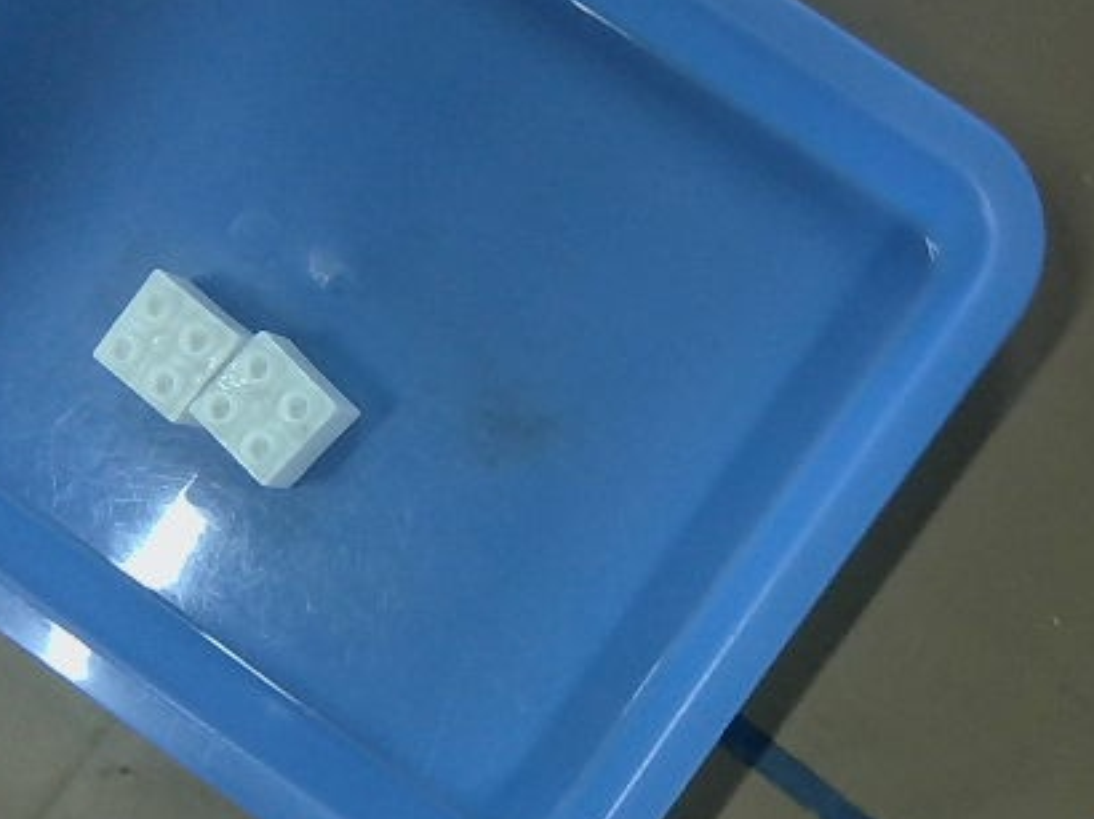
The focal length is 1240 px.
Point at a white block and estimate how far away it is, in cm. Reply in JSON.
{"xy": [270, 409], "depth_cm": 35.3}
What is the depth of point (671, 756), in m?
0.330
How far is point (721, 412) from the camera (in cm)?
35.7
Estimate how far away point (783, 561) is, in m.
0.326
